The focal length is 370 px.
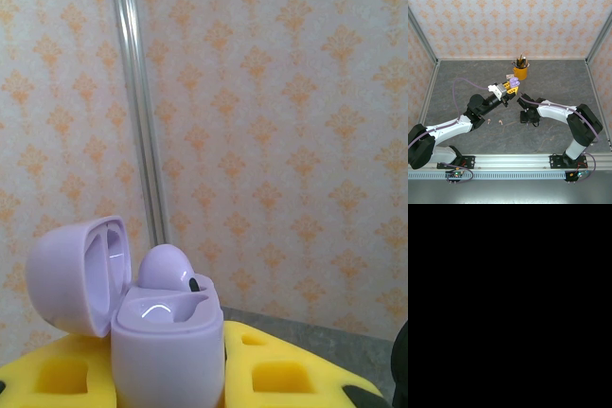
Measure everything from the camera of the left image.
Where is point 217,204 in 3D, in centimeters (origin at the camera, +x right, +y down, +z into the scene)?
(2.8, 0.0, 78.7)

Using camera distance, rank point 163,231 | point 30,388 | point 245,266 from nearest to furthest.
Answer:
1. point 30,388
2. point 245,266
3. point 163,231

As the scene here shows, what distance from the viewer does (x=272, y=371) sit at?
2.93 inches

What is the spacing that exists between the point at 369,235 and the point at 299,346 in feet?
0.716

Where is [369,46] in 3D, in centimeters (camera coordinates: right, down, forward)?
(24.8, -23.7, 58.3)

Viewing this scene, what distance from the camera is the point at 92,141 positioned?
0.716m

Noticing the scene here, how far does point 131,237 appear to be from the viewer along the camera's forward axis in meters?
0.818

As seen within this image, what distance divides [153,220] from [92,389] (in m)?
0.796

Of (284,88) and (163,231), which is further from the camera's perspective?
(163,231)

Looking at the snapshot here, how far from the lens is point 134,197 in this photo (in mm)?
823

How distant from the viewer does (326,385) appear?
0.066 m

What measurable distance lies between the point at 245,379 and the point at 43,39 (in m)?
0.696

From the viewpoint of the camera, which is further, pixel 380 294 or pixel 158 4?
pixel 158 4

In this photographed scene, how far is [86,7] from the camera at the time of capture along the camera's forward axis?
696mm

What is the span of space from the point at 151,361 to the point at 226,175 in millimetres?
706

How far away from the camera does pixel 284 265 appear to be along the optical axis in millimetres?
745

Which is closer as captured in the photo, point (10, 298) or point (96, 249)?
point (96, 249)

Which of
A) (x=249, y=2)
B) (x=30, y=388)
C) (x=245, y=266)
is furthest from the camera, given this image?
(x=245, y=266)

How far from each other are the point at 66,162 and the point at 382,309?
24.33 inches

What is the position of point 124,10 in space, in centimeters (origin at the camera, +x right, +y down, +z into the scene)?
(-16.5, -40.1, 75.6)

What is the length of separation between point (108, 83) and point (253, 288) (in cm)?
52.2

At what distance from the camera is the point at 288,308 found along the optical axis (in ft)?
2.501

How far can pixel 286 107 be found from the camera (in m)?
0.667
